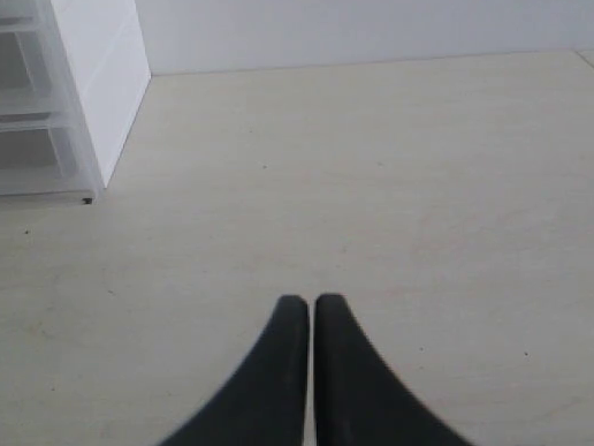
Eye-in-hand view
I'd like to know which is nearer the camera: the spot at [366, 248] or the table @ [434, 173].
That's the spot at [366, 248].
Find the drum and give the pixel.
I can't spot any drum.
